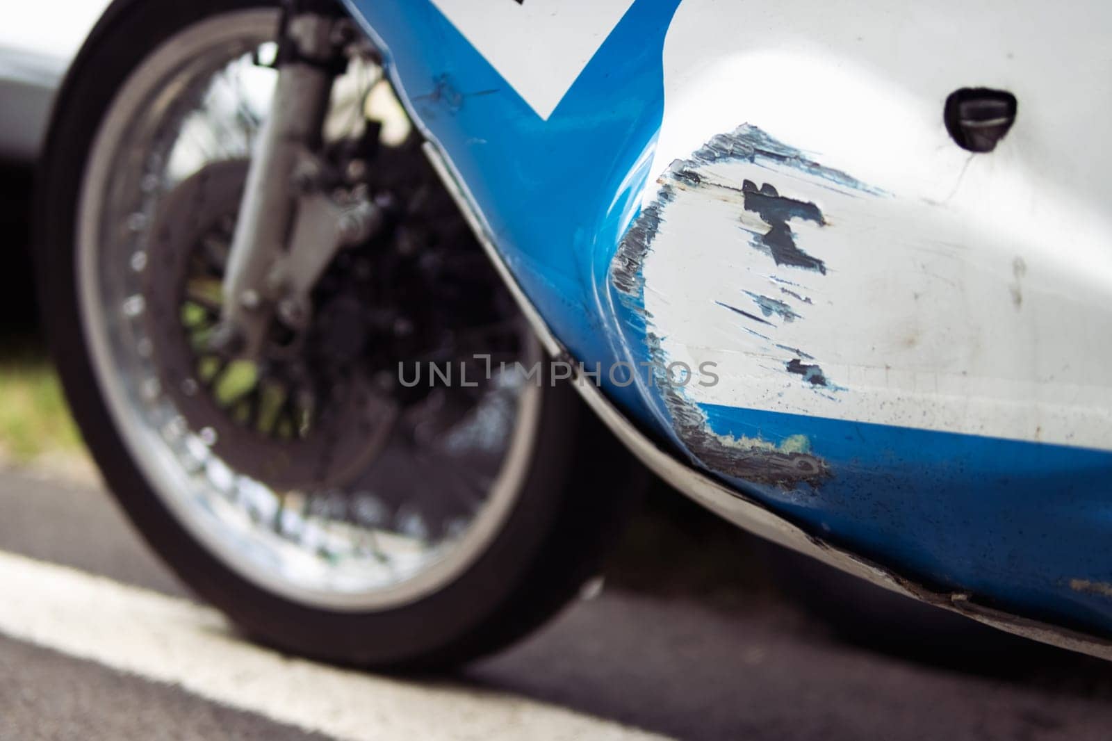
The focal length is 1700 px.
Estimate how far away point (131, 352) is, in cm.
141.8
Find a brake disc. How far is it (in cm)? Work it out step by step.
Location: (266, 392)
Opposite edges: (159, 211), (333, 485)
Span in the image = √((333 - 159)² + (485 - 211)²) = 325 px
Physical span ≈ 26.1 cm
Distance from the camera = focal length × physical span / span in the image = 1700 × 26.1 / 325 = 136.5 cm
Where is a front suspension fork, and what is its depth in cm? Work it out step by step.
Location: (281, 181)
Opposite edges: (240, 354), (324, 14)
Span in the image = √((324 - 240)² + (354 - 14)²) = 350 px
Physical span ≈ 26.1 cm
Distance from the camera = focal length × physical span / span in the image = 1700 × 26.1 / 350 = 126.8 cm
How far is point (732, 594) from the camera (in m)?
1.54
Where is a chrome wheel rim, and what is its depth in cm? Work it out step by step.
Location: (187, 451)
Opposite edges: (111, 103), (392, 607)
Span in the image = √((392 - 111)² + (607 - 103)²) = 577 px
Physical span ≈ 47.0 cm
Distance from the camera = focal length × physical span / span in the image = 1700 × 47.0 / 577 = 138.5 cm
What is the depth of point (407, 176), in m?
1.33
